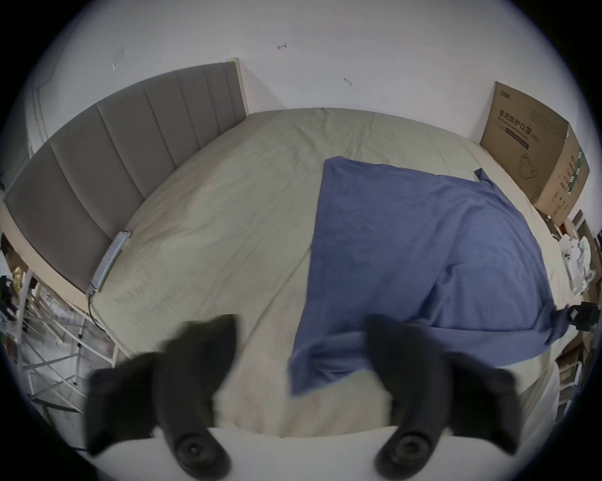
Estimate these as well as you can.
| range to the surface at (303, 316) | 7 inches |
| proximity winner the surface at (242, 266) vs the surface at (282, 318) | The surface at (282, 318) |
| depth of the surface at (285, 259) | 9 inches |
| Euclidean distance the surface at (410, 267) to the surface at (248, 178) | 14 inches |
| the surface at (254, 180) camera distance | 14 inches |
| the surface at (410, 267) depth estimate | 8 inches |
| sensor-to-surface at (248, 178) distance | 14 inches |
